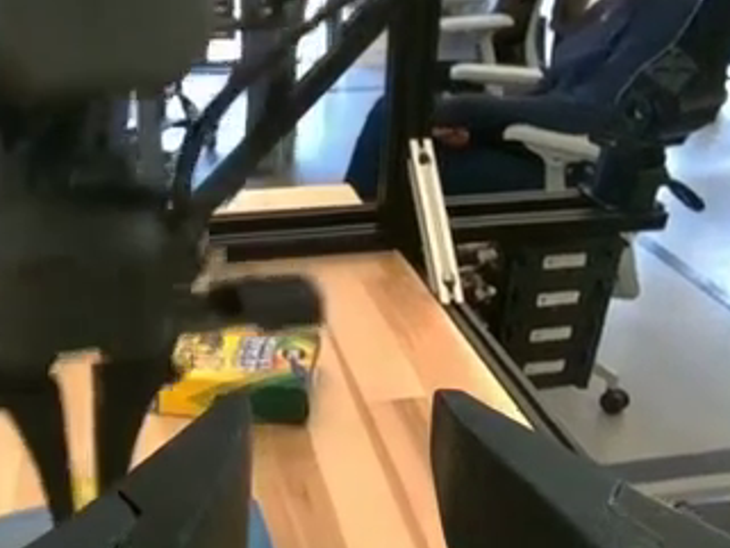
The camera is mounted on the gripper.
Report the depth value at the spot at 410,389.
The depth is 0.513 m.
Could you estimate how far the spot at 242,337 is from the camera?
0.506 m from the camera.
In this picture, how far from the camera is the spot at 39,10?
About 0.169 m from the camera.
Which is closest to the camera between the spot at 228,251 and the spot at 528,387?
The spot at 528,387 is nearer.
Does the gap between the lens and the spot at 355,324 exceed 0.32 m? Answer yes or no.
yes
